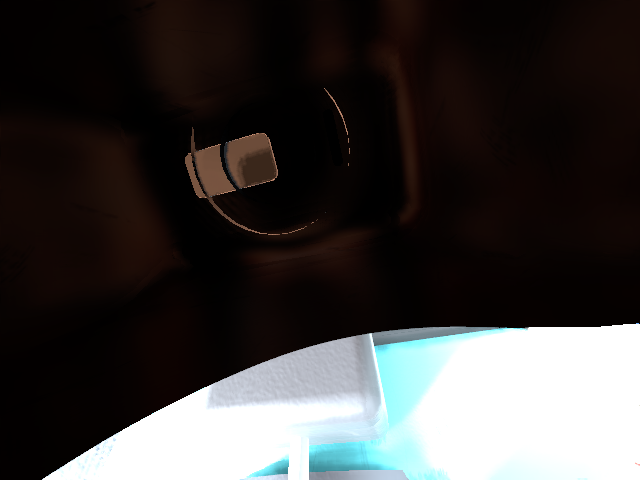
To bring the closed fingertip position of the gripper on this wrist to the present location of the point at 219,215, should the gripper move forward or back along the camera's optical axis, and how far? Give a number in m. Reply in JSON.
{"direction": "back", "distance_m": 0.093}

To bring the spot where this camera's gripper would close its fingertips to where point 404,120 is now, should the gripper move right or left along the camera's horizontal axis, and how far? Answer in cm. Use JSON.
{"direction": "right", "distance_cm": 1.7}

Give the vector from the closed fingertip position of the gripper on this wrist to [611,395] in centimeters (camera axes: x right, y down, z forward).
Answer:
(29.0, 17.7, 7.4)

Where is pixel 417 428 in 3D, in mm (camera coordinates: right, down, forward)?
(19, 37, 46)

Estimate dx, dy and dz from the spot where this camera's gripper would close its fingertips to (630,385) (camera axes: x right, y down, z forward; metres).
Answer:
(0.310, 0.167, 0.075)

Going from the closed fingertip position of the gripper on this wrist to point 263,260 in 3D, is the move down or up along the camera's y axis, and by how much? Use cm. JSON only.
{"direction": "down", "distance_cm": 2.6}

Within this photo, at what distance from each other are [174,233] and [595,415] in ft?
0.324

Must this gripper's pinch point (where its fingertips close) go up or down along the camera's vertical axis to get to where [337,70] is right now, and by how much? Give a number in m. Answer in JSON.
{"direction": "up", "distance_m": 0.016}

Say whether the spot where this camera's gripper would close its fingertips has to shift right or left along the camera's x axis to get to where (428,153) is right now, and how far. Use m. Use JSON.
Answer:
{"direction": "right", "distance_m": 0.019}

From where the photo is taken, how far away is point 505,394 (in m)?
0.046

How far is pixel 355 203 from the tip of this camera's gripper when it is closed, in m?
0.098

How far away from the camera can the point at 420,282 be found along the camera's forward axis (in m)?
0.026

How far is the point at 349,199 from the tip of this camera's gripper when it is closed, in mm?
98

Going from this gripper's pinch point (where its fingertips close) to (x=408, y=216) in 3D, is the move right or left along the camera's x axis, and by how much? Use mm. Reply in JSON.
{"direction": "right", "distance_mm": 19}

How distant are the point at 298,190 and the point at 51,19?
45mm

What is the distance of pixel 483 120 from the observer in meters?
0.027

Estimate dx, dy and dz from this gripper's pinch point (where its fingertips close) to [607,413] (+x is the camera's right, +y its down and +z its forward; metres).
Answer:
(0.292, 0.199, 0.079)

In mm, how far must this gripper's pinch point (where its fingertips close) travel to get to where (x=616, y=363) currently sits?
339

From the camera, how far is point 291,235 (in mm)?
62

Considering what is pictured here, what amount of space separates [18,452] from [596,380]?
0.396 meters
